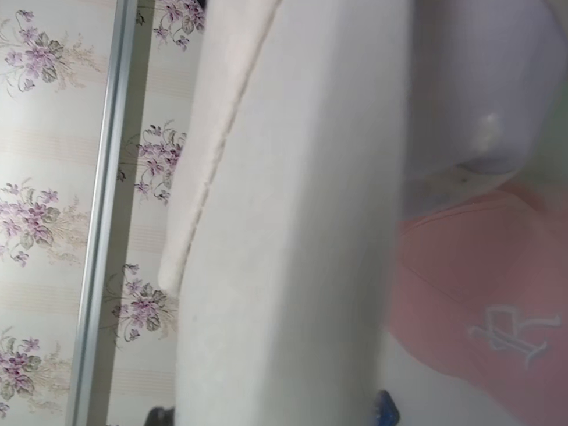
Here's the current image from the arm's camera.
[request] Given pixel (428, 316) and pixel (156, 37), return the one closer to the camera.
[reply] Going with pixel (428, 316).
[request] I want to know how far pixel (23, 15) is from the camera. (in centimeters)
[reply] Its depth is about 50.2 cm.
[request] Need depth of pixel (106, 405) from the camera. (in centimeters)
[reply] Pixel (106, 405) sits about 56.6 cm away.
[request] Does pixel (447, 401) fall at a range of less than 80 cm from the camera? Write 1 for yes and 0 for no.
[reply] 1
